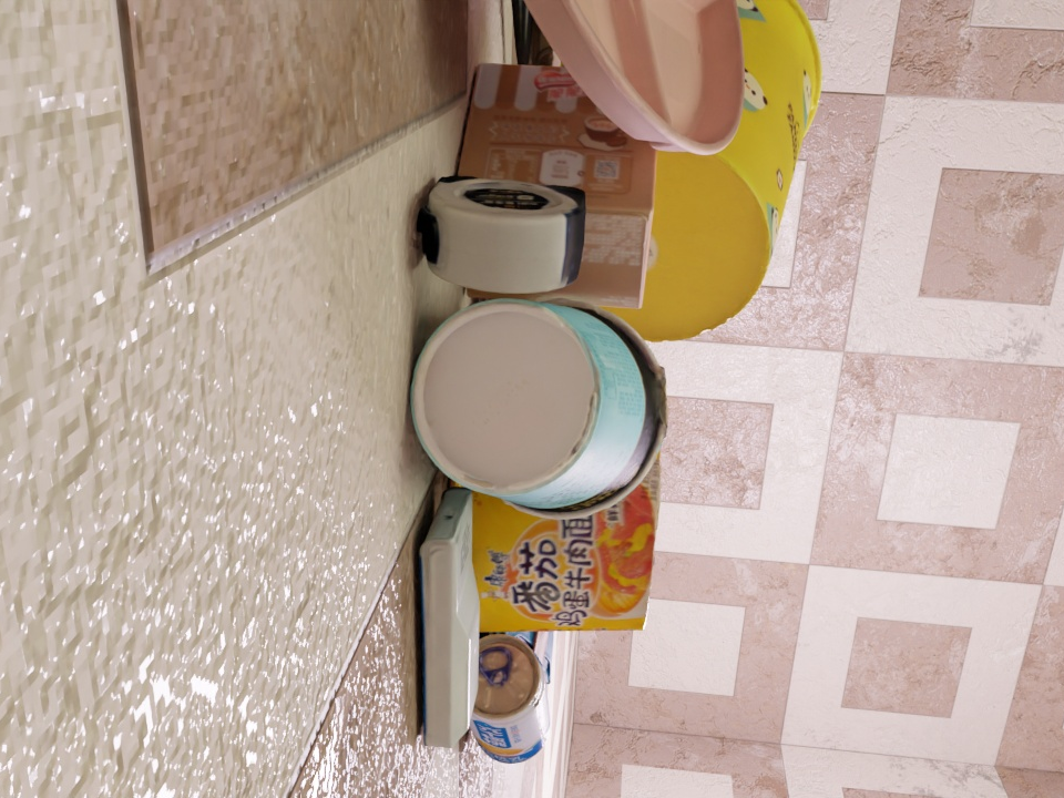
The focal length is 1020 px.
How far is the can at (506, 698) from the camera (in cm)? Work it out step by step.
Edge pixels: (511, 634), (510, 763)
Actual size ≈ 8.1 cm
Apparent size = √((511 − 510)² + (763 − 634)²) = 129 px
Distance = focal length × actual size / apparent size = 1020 × 8.1 / 129 = 64.0 cm
